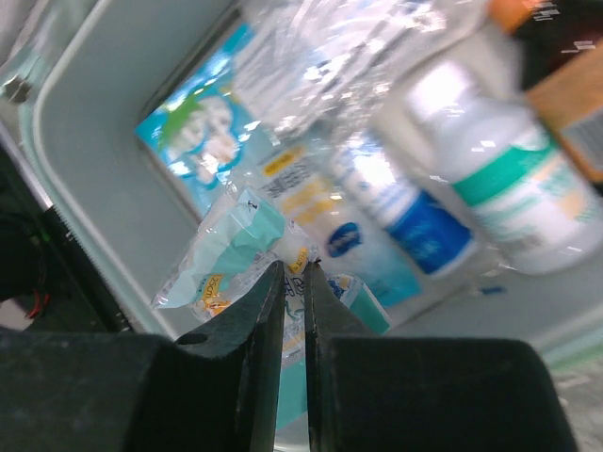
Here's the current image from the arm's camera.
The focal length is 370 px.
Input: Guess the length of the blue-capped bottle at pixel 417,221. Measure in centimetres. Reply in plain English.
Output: The estimate for the length of the blue-capped bottle at pixel 417,221 is 8.1 cm.
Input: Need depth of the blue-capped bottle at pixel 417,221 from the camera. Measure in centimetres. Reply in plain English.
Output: The distance from the camera to the blue-capped bottle at pixel 417,221 comes out to 17.8 cm.
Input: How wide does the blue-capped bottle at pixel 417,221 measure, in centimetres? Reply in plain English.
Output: In reality, the blue-capped bottle at pixel 417,221 is 2.7 cm wide.
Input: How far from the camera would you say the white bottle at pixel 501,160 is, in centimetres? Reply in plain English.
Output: Looking through the camera, the white bottle at pixel 501,160 is about 15.0 cm away.
